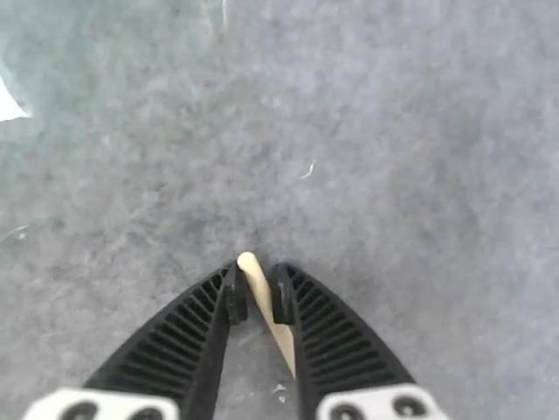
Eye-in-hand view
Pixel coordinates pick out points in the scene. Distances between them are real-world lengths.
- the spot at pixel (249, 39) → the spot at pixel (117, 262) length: 0.067 meters
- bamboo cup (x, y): bamboo cup not found
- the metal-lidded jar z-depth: not in this picture
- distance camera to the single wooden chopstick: 0.111 meters
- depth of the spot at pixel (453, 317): 0.131 meters
